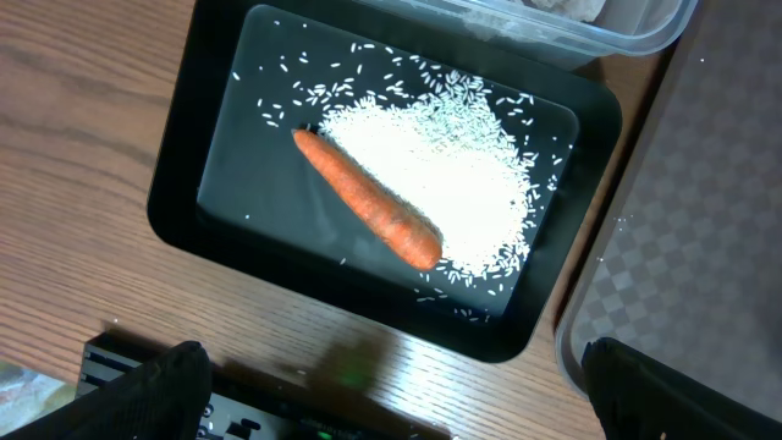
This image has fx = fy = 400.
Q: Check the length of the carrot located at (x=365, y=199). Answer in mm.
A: 133 millimetres.
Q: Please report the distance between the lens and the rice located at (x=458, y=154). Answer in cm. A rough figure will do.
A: 28 centimetres.
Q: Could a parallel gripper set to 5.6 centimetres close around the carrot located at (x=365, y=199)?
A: Yes.
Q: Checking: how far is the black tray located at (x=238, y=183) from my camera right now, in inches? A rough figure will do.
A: 12 inches.
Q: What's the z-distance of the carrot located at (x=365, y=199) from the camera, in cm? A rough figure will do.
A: 27 centimetres.
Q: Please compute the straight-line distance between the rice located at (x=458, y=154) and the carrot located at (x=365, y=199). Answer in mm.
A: 73 millimetres.
